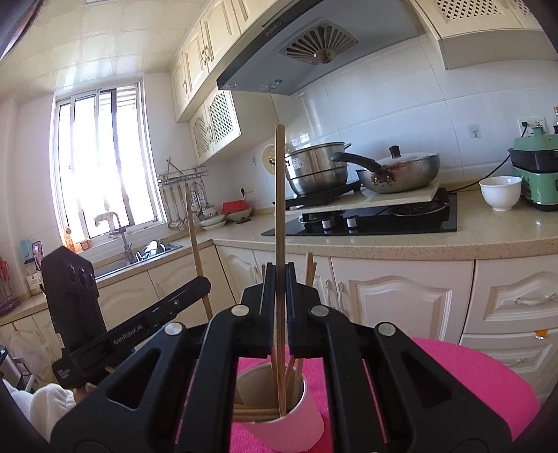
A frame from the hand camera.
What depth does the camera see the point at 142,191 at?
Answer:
approx. 152.4 centimeters
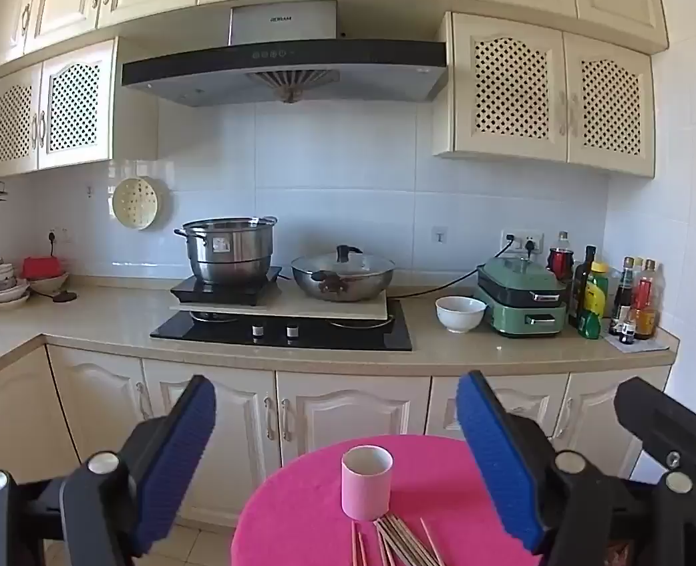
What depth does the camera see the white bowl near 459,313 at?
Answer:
approx. 116.8 centimeters
